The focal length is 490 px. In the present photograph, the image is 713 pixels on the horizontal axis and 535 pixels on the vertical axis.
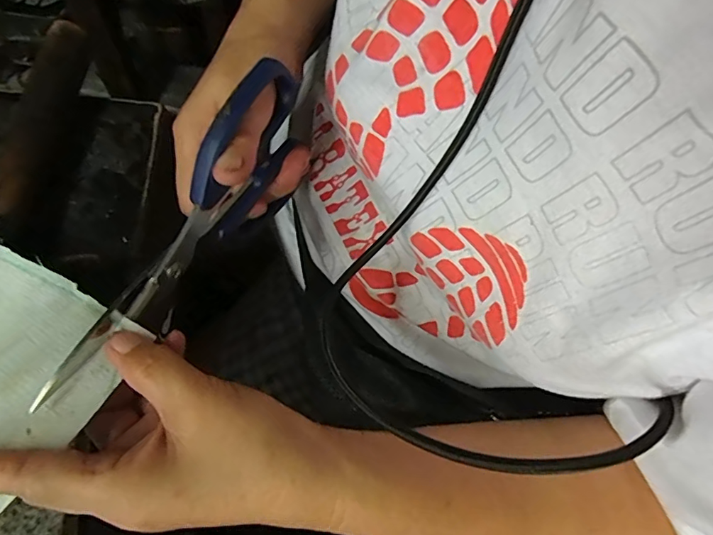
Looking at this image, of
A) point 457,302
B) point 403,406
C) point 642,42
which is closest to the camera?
point 642,42

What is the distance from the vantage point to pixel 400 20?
0.209 meters

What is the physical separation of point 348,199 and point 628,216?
6.78 inches

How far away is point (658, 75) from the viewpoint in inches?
5.93

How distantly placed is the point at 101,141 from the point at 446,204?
21.9cm

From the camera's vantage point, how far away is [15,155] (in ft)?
0.883

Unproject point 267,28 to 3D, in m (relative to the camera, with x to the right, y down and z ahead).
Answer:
(-0.046, -0.122, 0.246)

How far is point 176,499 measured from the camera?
175mm

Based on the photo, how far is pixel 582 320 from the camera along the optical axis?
202mm

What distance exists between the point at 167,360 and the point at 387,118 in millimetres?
154

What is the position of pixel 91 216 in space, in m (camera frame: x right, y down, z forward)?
(-0.162, -0.031, 0.285)

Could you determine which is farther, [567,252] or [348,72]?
[348,72]

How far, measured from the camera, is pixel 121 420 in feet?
0.710

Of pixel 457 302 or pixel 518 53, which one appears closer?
pixel 518 53

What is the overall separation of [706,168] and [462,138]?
9.7cm

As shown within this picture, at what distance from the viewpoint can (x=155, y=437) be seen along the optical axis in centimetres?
18.7

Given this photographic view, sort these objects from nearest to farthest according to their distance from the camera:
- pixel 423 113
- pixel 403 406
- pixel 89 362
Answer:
1. pixel 89 362
2. pixel 423 113
3. pixel 403 406

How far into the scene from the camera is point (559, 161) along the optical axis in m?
0.191

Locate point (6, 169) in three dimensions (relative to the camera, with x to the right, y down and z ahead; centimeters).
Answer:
(-20.1, -5.6, 26.4)

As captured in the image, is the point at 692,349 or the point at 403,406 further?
the point at 403,406

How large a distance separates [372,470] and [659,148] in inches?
6.13

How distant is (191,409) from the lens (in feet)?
0.617

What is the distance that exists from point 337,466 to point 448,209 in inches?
5.13
